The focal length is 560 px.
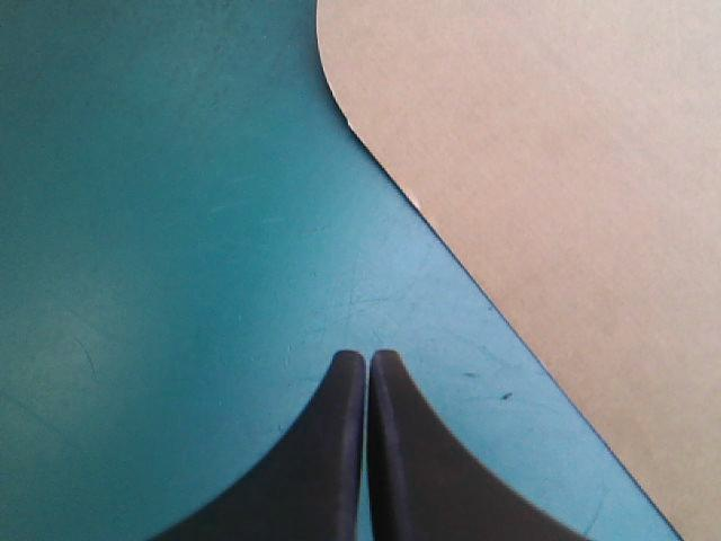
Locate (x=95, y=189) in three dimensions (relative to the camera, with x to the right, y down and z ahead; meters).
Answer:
(-0.148, -0.031, 0.315)

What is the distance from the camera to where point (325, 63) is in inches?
12.80

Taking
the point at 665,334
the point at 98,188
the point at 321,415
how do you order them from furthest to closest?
1. the point at 98,188
2. the point at 665,334
3. the point at 321,415

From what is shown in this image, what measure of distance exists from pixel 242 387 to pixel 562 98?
0.227 metres

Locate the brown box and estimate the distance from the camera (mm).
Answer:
[540, 158], 296 mm

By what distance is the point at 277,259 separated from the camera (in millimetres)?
293

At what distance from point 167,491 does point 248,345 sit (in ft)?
0.250

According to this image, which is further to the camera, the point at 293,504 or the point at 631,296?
the point at 631,296

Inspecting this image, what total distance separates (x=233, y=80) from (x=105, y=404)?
189 millimetres

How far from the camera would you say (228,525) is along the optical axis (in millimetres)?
61

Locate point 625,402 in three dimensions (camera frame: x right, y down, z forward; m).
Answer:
(0.122, 0.073, 0.257)

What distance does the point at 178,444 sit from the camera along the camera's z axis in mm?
271

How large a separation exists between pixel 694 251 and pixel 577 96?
0.327 ft

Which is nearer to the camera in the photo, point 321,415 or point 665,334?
point 321,415

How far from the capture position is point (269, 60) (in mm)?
329

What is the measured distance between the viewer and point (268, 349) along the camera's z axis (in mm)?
280

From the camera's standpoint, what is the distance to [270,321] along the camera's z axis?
0.932 feet

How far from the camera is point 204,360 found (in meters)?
0.282
